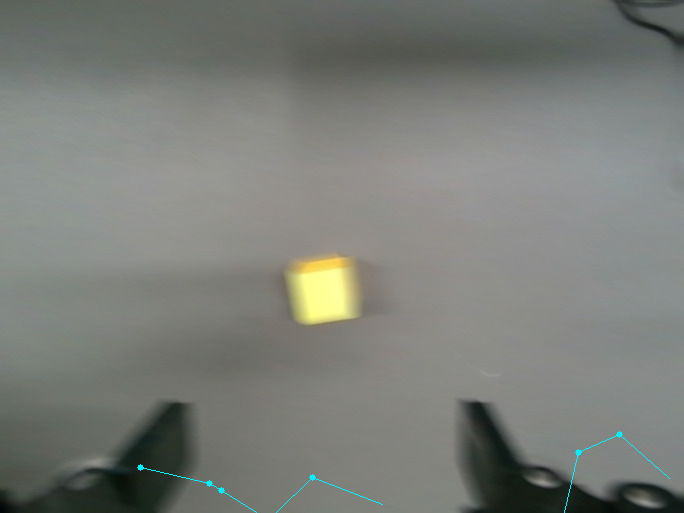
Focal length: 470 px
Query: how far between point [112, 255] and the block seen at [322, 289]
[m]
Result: 0.230 m
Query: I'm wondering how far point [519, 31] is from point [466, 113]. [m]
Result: 0.088 m
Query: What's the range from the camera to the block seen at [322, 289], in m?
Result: 0.432 m
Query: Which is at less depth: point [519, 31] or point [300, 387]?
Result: Point [519, 31]
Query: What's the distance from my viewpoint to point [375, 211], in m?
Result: 0.469 m
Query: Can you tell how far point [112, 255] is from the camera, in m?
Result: 0.487 m
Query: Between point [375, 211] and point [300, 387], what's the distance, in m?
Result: 0.208 m
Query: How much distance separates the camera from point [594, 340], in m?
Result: 0.489 m
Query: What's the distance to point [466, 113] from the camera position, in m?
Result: 0.447 m
